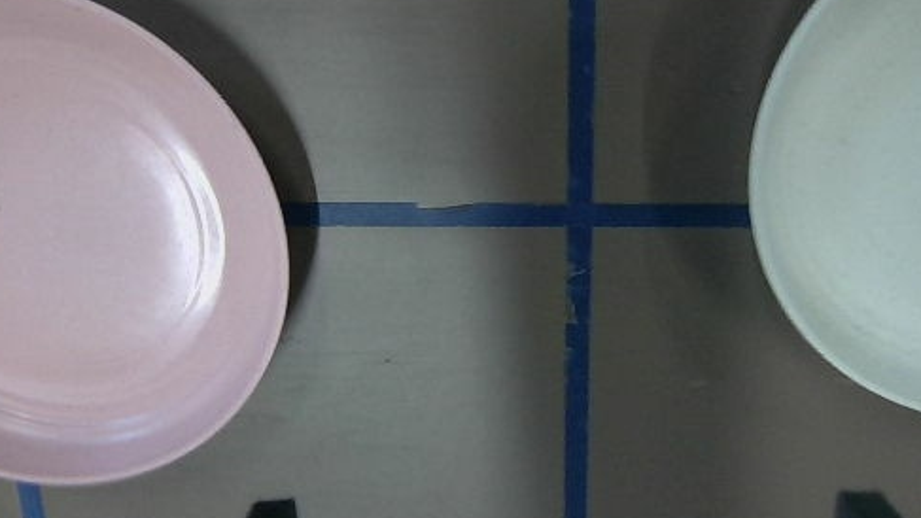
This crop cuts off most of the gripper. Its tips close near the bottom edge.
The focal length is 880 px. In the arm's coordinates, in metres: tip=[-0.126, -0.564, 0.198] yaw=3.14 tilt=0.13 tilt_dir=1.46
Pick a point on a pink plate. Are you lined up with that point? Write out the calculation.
Pink plate: at (86, 235)
Going straight down, the gripper lands at: (532, 230)
Gap right in the picture: about -0.179 m
Gap up in the picture: about 0.002 m
Picture right, in the arm's axes = (cos(yaw), sin(yaw)) = (cos(3.14), sin(3.14)) = (-1.000, 0.002)
Picture up, in the arm's axes = (-sin(yaw), cos(yaw)) = (-0.002, -1.000)
Move = gap right * picture right + gap up * picture up = -0.179 * (-1.000, 0.002) + 0.002 * (-0.002, -1.000) = (0.179, -0.002) m
Target = tip + move = (-0.126, -0.564) + (0.179, -0.002) = (0.053, -0.566) m
Length of the move = sqrt(0.179^2 + (-0.002)^2) = 0.179 m
Lined up (within 0.02 m)? 0.179 >= 0.02, so no
